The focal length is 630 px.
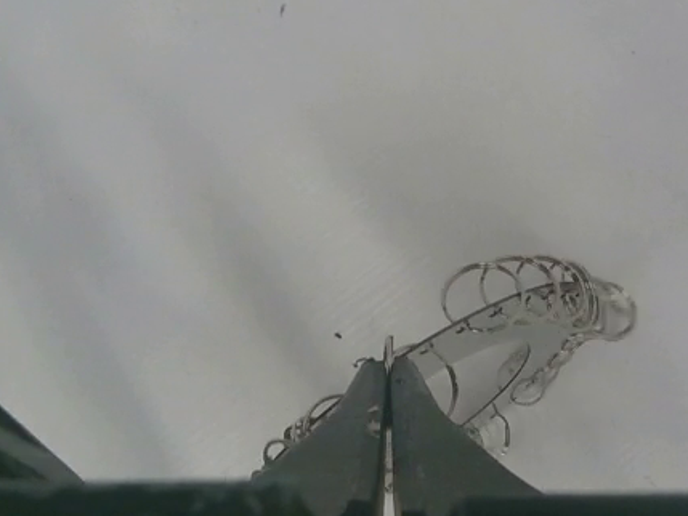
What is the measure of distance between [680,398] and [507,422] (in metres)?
0.07

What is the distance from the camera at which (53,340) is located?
1.120 feet

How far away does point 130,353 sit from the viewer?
32.8cm

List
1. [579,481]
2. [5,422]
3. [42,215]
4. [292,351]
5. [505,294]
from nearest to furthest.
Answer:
[5,422], [579,481], [505,294], [292,351], [42,215]

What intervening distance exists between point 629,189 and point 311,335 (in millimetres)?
164

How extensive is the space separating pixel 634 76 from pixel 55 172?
30.8 centimetres

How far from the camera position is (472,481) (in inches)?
3.03

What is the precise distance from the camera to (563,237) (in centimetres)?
28.3

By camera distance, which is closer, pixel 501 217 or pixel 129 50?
pixel 501 217

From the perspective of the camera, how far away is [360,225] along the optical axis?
1.018 feet

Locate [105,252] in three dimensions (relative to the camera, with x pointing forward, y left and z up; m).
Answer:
(0.344, 0.127, 0.002)

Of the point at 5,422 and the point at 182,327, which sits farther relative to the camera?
the point at 182,327

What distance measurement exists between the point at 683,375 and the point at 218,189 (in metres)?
0.24

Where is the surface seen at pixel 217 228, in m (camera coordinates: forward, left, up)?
(0.330, 0.065, 0.015)

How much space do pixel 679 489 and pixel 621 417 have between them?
1.48 inches

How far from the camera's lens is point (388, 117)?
1.045ft

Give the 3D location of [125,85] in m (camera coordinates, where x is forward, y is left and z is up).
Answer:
(0.363, 0.120, 0.095)

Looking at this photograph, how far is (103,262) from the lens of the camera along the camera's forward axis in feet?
1.13

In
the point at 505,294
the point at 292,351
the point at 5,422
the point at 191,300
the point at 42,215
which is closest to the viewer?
the point at 5,422

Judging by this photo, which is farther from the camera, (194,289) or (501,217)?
(194,289)

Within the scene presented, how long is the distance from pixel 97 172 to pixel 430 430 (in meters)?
0.31

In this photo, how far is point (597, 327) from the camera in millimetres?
270

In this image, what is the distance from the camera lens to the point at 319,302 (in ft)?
1.01
